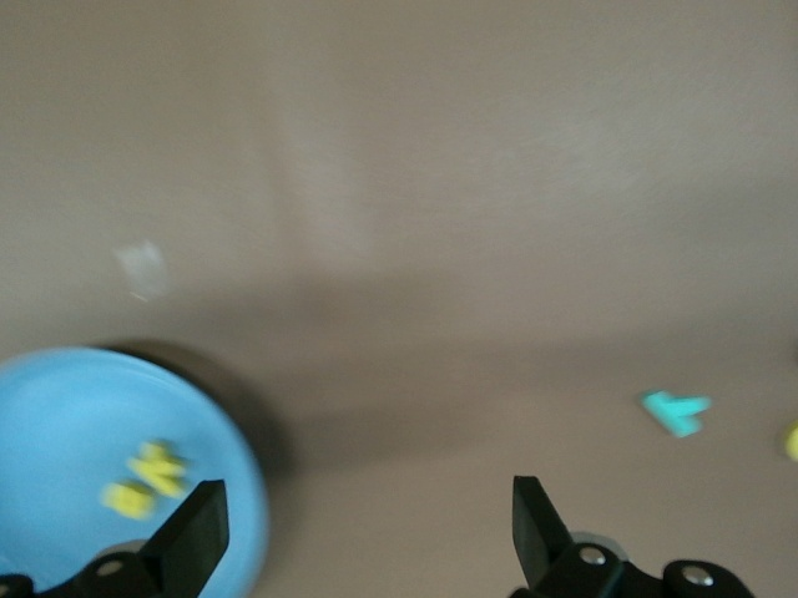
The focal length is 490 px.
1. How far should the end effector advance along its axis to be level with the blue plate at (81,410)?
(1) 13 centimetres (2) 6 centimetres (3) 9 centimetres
1
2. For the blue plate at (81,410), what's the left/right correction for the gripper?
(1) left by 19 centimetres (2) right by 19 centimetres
1
